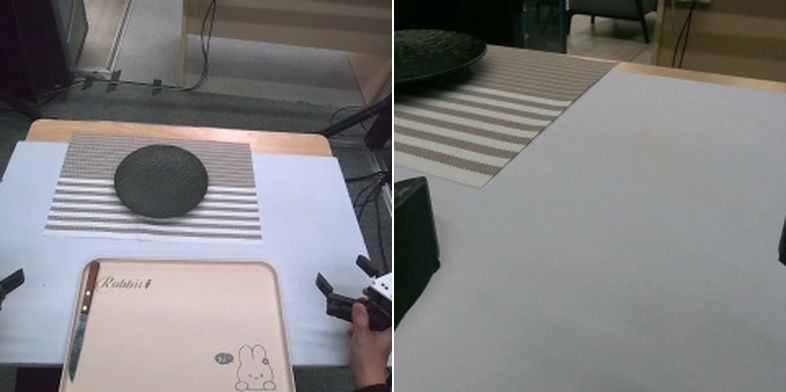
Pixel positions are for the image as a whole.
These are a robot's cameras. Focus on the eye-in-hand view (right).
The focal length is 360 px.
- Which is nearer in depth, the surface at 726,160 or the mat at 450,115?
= surface at 726,160
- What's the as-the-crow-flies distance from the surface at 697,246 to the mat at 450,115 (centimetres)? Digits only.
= 24.1
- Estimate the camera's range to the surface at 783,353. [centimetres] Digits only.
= 14.4
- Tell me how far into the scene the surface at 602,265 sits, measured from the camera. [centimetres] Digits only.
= 18.1
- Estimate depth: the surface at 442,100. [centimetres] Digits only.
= 34.0
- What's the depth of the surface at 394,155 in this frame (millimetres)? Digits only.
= 260
